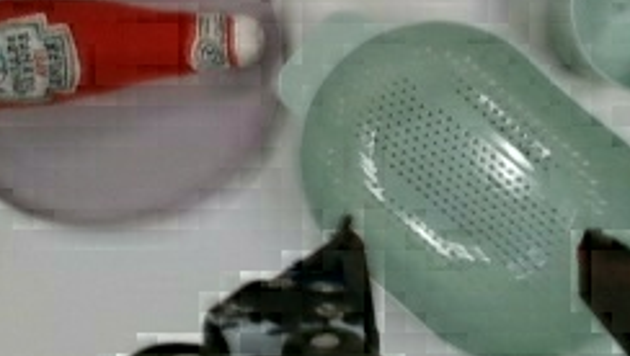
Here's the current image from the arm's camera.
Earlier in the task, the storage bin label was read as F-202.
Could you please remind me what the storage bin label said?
The storage bin label said F-202.
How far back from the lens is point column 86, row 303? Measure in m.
The photo places point column 86, row 303 at a depth of 0.587 m.
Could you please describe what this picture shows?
A red ketchup bottle rests on a pale purple plate beside a green strainer with small holes on a white surface, with dark gripper fingers at the bottom and right edges.
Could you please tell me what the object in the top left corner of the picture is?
A ketchup bottle
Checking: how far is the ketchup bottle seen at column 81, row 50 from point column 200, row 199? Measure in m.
In the real scene, the ketchup bottle seen at column 81, row 50 and point column 200, row 199 are separated by 0.136 m, point to point.
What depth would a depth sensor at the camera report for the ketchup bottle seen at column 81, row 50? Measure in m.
The distance between the lens and the ketchup bottle seen at column 81, row 50 is 0.519 m.
